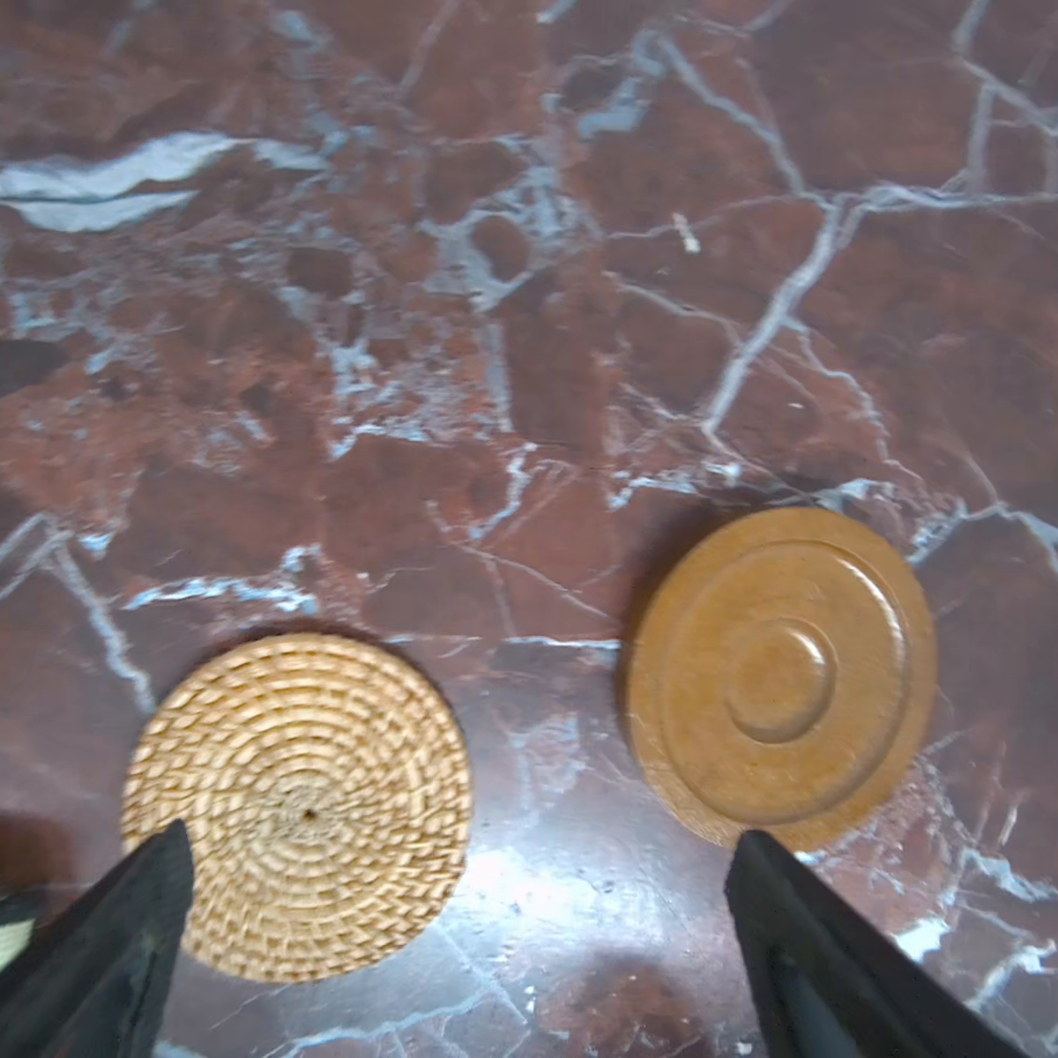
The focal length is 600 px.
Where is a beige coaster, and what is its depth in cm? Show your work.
Location: (299, 751)
Endpoints: (219, 657), (387, 955)
Span in pixels = √((387 - 219)² + (955 - 657)²) = 342 px
Actual span ≈ 10.7 cm
Depth = focal length × actual span / span in pixels = 600 × 10.7 / 342 = 18.8 cm
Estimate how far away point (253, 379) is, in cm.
17.5
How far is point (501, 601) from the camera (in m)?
0.191
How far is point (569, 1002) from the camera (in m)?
0.209
